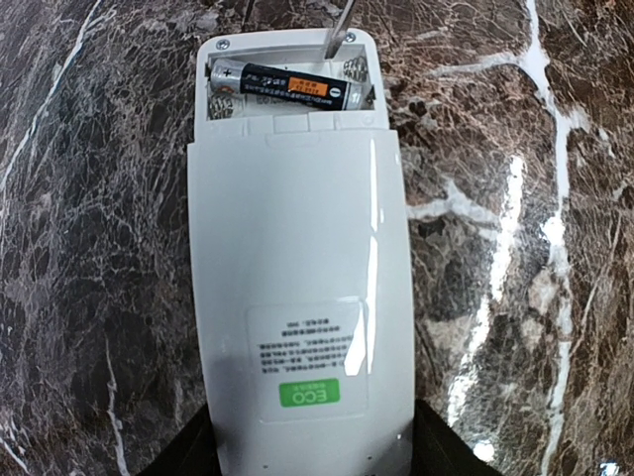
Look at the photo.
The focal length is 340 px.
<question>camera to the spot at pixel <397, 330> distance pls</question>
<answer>About 8.1 centimetres from the camera.</answer>
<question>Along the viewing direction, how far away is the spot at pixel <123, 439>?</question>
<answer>11.0 centimetres or so.</answer>
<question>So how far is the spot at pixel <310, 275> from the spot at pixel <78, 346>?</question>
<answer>Around 11.1 centimetres.</answer>
